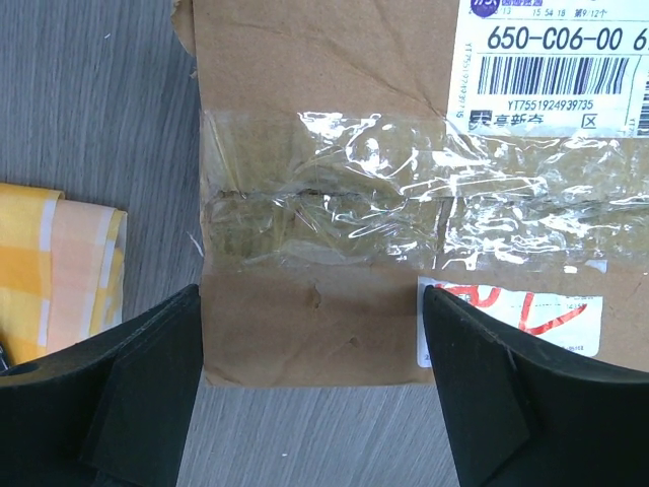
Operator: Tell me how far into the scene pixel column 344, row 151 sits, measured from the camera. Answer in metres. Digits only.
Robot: 0.121
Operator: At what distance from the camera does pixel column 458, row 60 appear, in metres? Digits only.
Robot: 0.115
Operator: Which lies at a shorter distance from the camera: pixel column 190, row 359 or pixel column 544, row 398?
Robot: pixel column 544, row 398
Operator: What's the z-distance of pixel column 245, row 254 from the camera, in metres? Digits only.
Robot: 0.130
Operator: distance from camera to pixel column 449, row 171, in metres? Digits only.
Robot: 0.127
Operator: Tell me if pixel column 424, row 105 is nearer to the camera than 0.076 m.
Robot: no
